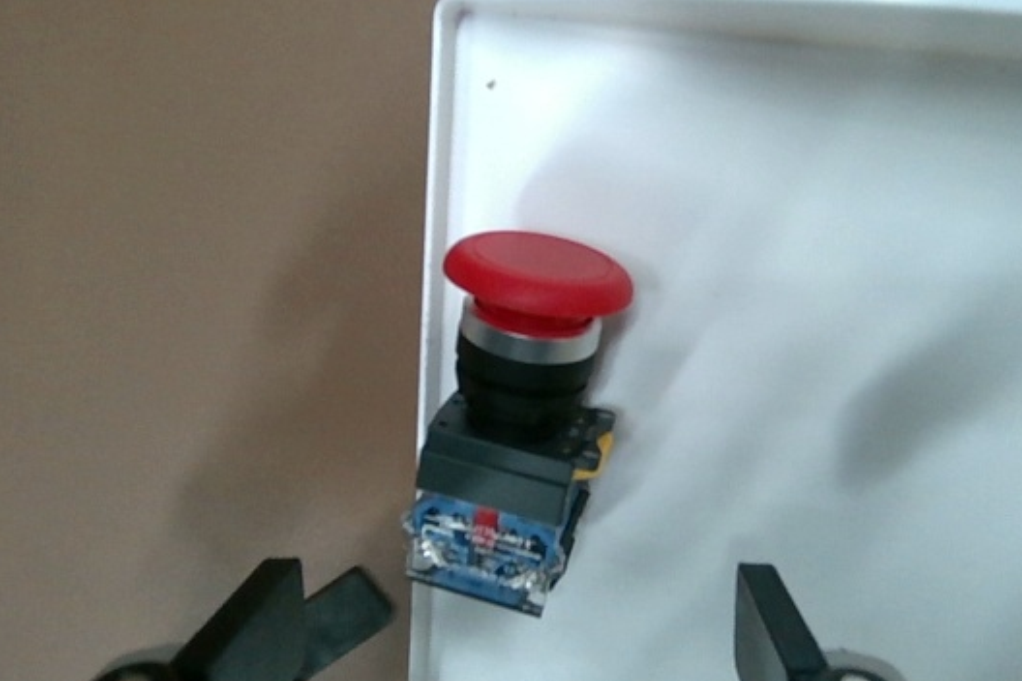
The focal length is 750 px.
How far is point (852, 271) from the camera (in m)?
0.211
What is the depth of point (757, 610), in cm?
12.8
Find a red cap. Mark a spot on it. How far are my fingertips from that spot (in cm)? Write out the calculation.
Where the fingertips would meet: pixel (526, 583), depth ≈ 16.4 cm
Red cap: pixel (535, 283), depth ≈ 18.6 cm
Forward = object depth − fingertip depth = 18.6 − 16.4 = 2.2 cm
Right of the fingertips ≈ 0.1 cm
Down from the fingertips ≈ -6.6 cm
Distance = √(forward² + right² + down²) = √(2.2² + 0.1² + (-6.6)²) = 7.0 cm
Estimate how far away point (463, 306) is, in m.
0.202
